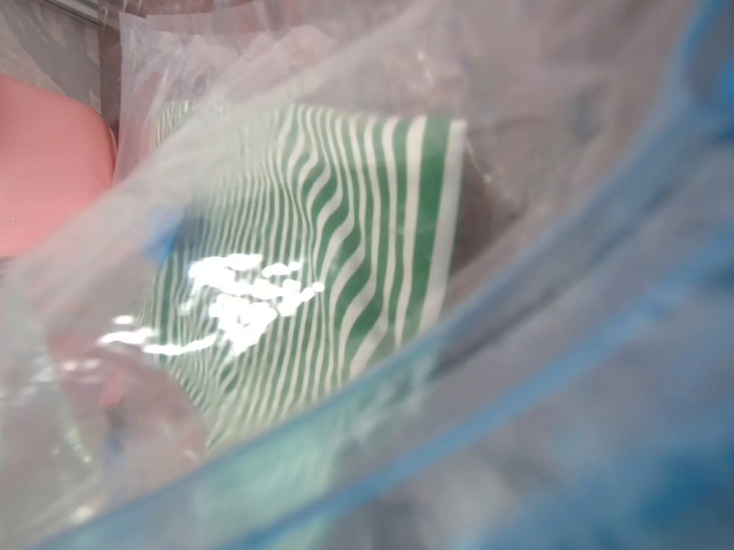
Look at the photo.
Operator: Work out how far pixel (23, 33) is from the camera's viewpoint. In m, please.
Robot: ~0.411 m
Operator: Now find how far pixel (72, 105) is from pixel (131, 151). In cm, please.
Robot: ~9.6 cm
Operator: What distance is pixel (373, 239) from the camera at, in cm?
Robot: ~11.5 cm
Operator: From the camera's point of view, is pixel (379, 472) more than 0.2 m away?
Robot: no
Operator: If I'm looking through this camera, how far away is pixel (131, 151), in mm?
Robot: ~324 mm
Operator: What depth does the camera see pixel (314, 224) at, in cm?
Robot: ~13.1 cm
